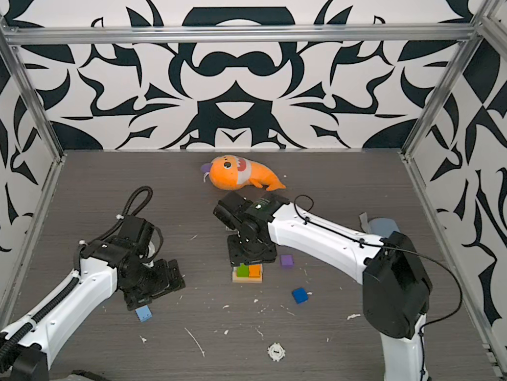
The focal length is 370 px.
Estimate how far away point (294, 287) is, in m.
0.939
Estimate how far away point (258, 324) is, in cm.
87.4
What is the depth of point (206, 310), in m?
0.902
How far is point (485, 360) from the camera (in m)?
0.827
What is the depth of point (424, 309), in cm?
54.8
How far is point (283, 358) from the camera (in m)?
0.823
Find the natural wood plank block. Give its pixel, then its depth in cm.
(236, 279), 93.5 cm
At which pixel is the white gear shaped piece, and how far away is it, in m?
(276, 352), 0.831 m
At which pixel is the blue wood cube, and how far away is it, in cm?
(300, 295), 92.0 cm
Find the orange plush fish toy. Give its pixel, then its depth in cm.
(230, 177), 106.5 cm
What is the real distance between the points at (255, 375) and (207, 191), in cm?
51.6
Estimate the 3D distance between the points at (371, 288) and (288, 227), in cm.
15.5
